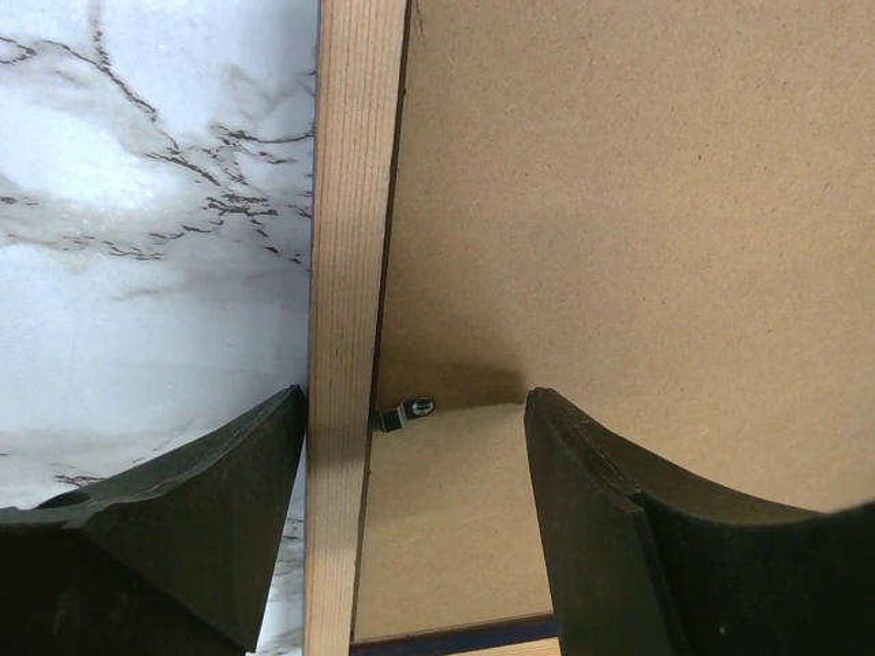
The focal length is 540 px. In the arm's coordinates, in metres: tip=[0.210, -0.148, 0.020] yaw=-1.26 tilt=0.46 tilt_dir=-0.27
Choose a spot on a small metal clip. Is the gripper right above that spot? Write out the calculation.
Small metal clip: pixel (414, 409)
Where the gripper would land: (415, 394)
Error right in the picture ≈ 0.000 m
Error up in the picture ≈ -0.004 m
Picture right, in the arm's axes = (cos(yaw), sin(yaw)) = (cos(-1.26), sin(-1.26)) = (0.306, -0.952)
Picture up, in the arm's axes = (-sin(yaw), cos(yaw)) = (0.952, 0.306)
Move = error right * picture right + error up * picture up = 0.000 * (0.306, -0.952) + (-0.004) * (0.952, 0.306) = (-0.004, -0.001) m
New position = tip + move = (0.210, -0.148) + (-0.004, -0.001) = (0.206, -0.149) m
Distance to move = sqrt((-0.004)^2 + (-0.001)^2) = 0.004 m
Lined up (within 0.02 m)? 0.004 < 0.02, so yes
